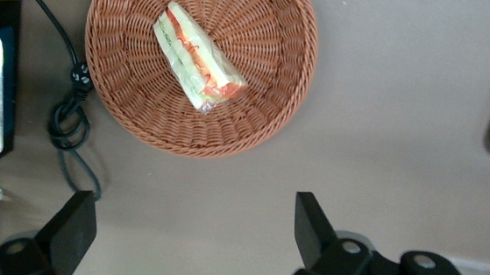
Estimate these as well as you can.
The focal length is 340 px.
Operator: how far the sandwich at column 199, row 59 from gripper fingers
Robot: ~236mm.
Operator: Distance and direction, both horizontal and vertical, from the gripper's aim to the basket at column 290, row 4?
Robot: 97mm to the right, 111mm up.
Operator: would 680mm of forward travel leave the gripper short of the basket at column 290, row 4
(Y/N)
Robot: N.
